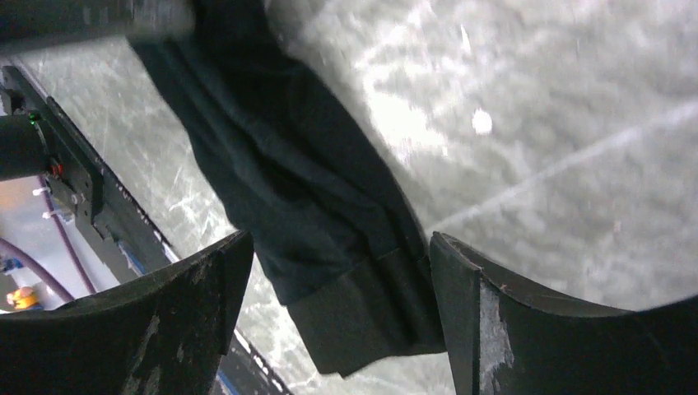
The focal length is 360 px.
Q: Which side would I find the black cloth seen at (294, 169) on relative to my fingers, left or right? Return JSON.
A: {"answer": "left"}
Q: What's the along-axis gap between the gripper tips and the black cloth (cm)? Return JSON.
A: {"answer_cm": 3.9}
